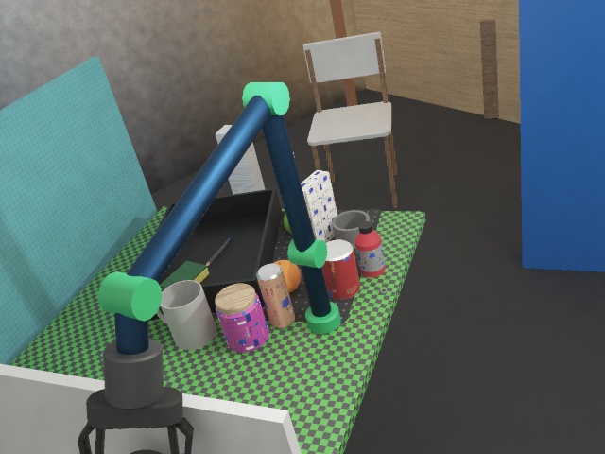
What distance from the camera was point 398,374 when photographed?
2.371 m

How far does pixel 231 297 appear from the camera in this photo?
121.0 cm

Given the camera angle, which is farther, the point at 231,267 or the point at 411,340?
the point at 411,340

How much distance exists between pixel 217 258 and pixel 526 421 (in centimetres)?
124.3

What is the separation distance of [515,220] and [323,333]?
210.4 centimetres

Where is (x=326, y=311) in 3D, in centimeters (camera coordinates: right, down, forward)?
(4.8, 16.8, 122.7)

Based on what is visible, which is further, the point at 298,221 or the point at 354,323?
the point at 354,323

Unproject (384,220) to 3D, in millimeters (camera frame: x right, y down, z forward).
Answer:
(205, -15, 1548)

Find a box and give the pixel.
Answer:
(320, 204)

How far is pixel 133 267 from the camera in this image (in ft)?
2.548

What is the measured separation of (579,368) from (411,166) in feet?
5.853

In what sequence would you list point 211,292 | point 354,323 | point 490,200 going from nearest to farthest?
1. point 354,323
2. point 211,292
3. point 490,200

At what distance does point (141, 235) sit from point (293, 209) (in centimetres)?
77.4

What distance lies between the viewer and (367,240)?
4.326ft

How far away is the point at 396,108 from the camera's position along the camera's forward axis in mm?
4547

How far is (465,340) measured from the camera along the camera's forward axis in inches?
96.50

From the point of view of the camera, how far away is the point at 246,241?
1.587 meters

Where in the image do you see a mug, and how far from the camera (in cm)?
(189,318), 123.9 cm

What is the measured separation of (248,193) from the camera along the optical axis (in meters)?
1.652
